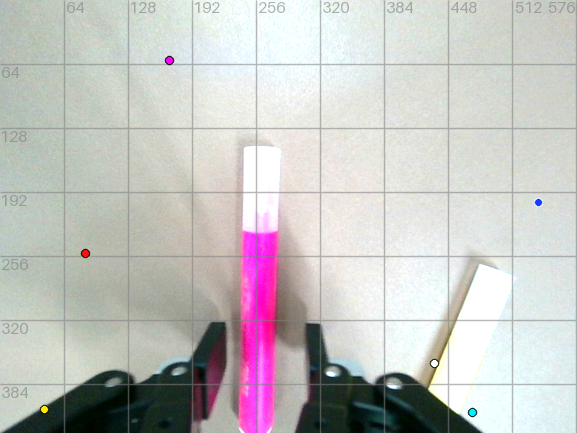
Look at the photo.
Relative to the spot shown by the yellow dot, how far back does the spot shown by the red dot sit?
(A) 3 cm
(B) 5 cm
(B)
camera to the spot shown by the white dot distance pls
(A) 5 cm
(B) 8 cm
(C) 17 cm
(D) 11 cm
(C)
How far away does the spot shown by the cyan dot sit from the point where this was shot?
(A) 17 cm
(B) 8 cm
(A)
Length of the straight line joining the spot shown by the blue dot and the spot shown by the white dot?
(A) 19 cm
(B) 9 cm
(B)
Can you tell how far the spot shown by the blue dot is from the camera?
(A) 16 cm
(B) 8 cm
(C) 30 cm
(A)
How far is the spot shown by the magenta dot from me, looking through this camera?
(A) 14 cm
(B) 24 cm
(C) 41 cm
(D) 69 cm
(A)
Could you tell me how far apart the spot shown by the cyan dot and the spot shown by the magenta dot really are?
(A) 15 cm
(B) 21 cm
(B)
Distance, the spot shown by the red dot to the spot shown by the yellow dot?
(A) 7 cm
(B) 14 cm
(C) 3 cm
(A)
